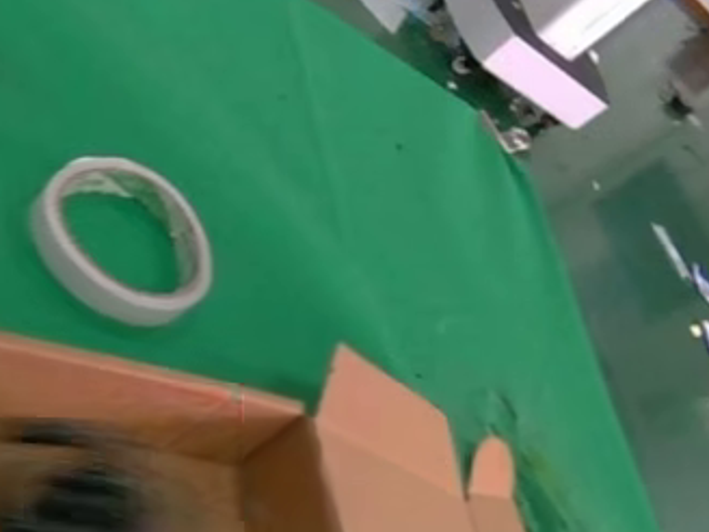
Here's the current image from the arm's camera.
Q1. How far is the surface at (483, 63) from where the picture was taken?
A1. 2829 millimeters

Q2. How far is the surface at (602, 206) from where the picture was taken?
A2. 3375 millimeters

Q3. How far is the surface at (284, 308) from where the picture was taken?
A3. 476 millimeters

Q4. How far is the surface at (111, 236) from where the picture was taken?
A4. 410 millimeters

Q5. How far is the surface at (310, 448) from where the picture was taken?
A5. 360 millimeters

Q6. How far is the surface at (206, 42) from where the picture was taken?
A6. 573 millimeters

